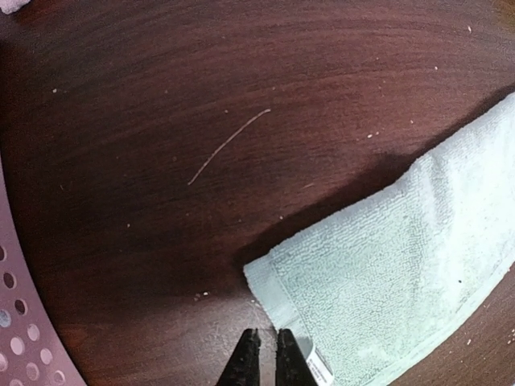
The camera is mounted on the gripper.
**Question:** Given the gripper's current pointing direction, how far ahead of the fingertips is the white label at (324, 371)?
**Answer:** 0.8 in

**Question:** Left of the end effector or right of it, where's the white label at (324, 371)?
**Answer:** right

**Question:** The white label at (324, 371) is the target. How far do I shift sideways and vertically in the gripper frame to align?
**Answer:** right by 1.4 in, down by 2.4 in

